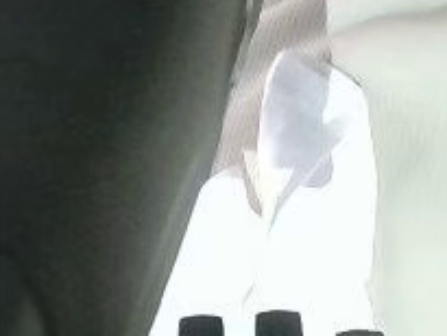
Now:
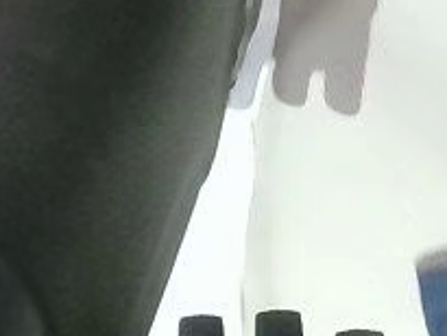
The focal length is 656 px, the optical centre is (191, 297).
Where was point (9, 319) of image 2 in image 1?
on the gripper
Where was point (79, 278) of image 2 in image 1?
on the gripper
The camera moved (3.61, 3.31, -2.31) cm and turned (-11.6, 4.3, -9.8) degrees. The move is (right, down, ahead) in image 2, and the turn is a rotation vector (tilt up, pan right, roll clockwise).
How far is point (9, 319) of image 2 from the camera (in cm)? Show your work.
Same point in image 1: it moves with the camera, so can't triangulate
Depth by eye ≈ 5.2 cm
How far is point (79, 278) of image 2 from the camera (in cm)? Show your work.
Same point in image 1: it moves with the camera, so can't triangulate
Depth by eye ≈ 5.8 cm
